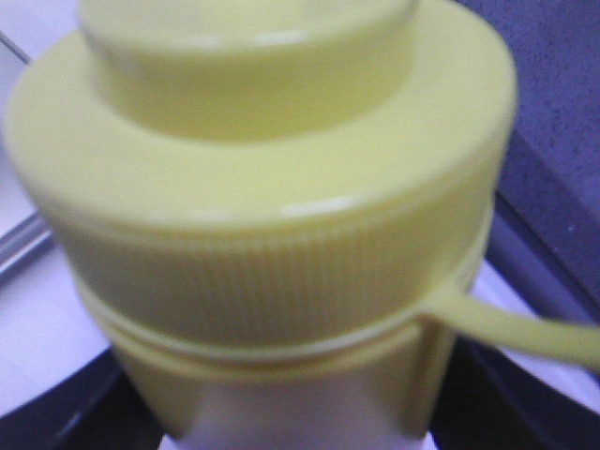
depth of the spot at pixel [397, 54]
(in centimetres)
It's about 6.8 centimetres away.
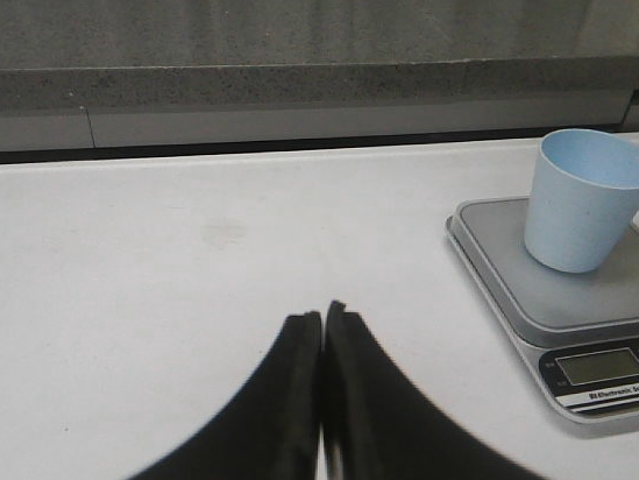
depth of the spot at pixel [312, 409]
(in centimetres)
It's about 8.8 centimetres away.
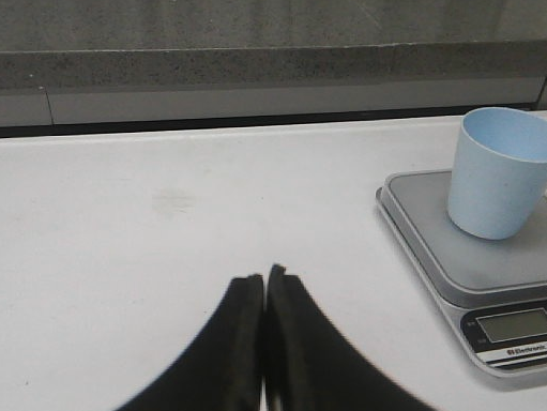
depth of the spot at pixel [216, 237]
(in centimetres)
It's about 45.7 centimetres away.
